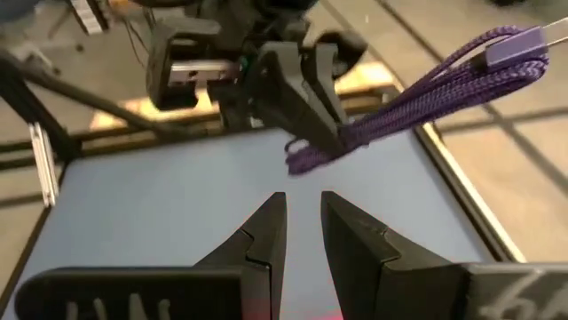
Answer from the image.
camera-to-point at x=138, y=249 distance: 473 millimeters
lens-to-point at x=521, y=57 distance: 130 millimeters
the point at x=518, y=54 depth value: 130 millimeters
